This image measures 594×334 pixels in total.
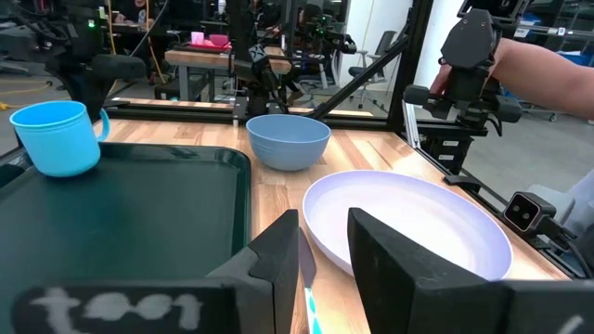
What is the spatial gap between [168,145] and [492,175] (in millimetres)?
2778

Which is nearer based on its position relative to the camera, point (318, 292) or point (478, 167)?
point (318, 292)

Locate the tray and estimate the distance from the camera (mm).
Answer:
(121, 223), 362 mm

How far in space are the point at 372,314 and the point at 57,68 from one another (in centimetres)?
51.0

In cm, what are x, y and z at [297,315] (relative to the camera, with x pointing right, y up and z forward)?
(-0.2, -13.5, 27.6)

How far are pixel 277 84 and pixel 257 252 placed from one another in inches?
26.16

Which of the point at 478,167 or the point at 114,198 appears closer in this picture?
the point at 114,198

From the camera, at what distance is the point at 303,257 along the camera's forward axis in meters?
0.35

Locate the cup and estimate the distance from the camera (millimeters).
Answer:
[56, 139], 396 millimeters

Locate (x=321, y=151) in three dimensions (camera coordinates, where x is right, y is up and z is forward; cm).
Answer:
(3.8, 3.1, 52.4)

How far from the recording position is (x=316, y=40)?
1.99 meters

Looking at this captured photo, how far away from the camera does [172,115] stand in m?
0.72

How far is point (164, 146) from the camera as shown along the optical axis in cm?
53.5

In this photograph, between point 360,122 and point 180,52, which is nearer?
point 360,122

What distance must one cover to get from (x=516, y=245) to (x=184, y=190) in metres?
0.48

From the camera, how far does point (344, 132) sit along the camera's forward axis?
2.543ft

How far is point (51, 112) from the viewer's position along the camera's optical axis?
44.4cm

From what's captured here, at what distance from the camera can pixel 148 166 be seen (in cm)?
49.9

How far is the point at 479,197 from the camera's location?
1.731 feet
